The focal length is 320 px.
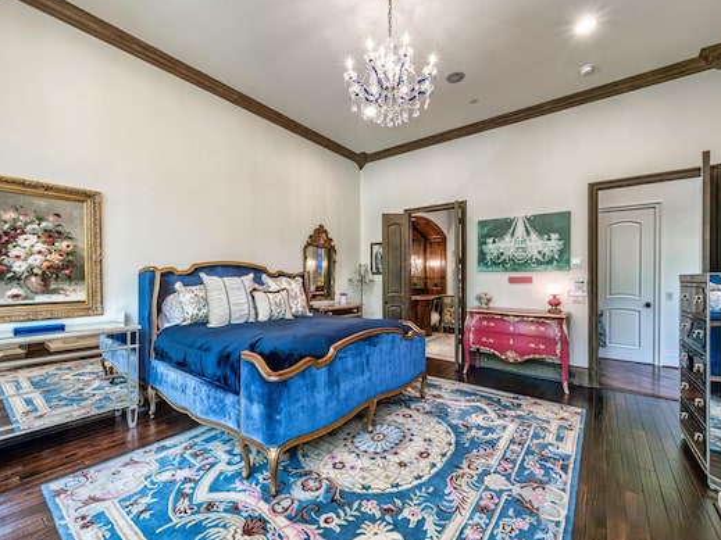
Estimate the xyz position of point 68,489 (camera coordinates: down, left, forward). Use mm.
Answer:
(1309, 1743, 1901)

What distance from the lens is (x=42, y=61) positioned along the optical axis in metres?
2.60

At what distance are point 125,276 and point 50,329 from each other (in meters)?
0.74

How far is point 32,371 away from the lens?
2.33 m

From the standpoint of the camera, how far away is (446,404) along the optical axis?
3.21m

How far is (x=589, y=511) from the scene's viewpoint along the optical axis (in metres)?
1.79

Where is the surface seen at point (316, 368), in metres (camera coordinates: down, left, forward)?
(0.65, 0.30, 2.13)

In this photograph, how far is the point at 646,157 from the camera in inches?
144

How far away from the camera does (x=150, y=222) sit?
10.7ft

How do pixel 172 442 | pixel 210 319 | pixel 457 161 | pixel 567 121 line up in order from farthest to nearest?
pixel 457 161
pixel 567 121
pixel 210 319
pixel 172 442

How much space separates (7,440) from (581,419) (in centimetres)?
462

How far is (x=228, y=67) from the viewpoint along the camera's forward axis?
352cm

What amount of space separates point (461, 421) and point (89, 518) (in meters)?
2.59

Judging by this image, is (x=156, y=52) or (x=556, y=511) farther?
(x=156, y=52)

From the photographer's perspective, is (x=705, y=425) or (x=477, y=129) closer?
(x=705, y=425)

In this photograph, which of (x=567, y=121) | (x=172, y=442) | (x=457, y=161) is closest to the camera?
(x=172, y=442)

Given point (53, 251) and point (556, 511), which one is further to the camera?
point (53, 251)

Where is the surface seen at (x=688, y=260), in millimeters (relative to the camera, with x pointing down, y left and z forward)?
(-133, -4472, 4521)

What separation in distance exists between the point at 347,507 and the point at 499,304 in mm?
3535

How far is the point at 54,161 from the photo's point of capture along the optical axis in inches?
105

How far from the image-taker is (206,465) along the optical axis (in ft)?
7.09

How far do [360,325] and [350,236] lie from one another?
3.23m

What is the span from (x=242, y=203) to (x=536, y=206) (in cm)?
384
